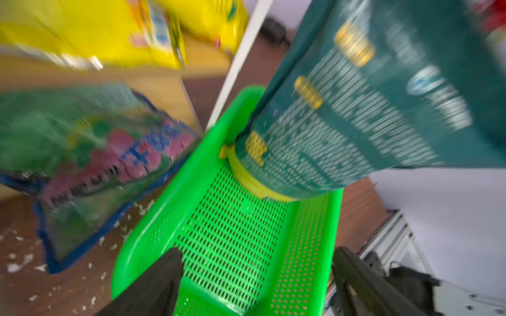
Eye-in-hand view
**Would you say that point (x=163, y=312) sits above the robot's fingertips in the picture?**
no

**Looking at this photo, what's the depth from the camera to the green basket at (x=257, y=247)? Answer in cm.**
33.7

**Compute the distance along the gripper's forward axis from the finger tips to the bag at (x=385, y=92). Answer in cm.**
8.6

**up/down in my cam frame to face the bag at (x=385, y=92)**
up

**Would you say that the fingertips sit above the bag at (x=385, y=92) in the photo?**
no

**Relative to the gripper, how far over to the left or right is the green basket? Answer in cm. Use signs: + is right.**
0.4

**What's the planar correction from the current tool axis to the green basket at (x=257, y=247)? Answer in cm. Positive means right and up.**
(0.4, -20.9)

